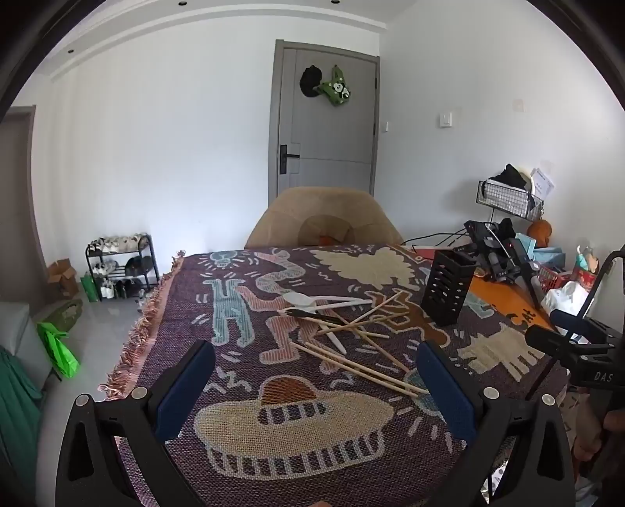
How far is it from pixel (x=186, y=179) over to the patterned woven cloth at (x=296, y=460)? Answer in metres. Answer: 1.886 m
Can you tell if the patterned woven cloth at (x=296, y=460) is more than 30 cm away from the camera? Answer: nope
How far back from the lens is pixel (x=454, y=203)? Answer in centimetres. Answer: 107.1 cm
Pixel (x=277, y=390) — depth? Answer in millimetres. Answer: 268 mm
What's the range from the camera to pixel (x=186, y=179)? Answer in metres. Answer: 1.545 m
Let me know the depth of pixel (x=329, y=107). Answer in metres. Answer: 1.560 m
